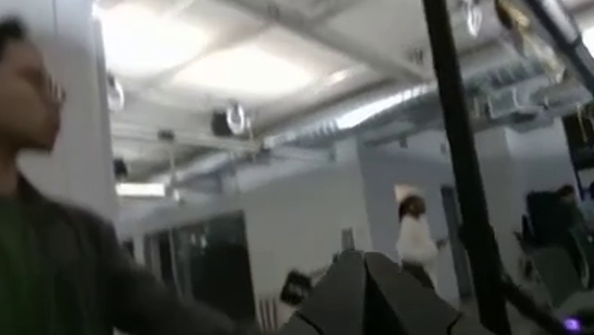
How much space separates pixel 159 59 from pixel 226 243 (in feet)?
7.36

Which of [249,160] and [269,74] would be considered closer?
[269,74]

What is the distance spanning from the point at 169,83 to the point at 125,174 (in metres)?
1.57

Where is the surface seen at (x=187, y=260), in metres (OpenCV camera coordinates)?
(-1.235, 1.057, 5.611)

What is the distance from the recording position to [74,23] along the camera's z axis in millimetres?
3046

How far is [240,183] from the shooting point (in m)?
5.76

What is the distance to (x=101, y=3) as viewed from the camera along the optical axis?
3.49m

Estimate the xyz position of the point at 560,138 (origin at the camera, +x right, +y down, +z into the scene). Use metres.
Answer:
(2.841, -0.317, 5.164)

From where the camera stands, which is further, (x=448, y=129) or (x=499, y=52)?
(x=499, y=52)

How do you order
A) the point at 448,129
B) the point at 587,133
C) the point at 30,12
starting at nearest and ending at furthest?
the point at 448,129, the point at 30,12, the point at 587,133

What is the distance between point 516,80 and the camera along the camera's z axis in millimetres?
4931

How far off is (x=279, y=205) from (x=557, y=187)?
3033 millimetres

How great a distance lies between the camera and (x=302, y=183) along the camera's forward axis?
225.09 inches

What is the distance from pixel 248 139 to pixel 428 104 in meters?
2.12

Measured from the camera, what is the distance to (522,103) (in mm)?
5187

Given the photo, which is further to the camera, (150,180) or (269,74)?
(150,180)

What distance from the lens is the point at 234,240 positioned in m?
5.62

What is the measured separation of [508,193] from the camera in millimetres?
5098

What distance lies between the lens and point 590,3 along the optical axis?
392.4 cm

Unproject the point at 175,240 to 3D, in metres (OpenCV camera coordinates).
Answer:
(-1.381, 0.841, 5.667)

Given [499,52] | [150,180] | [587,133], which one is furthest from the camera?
[150,180]

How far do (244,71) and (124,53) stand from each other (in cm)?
111.9

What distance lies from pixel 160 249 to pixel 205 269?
1.882ft
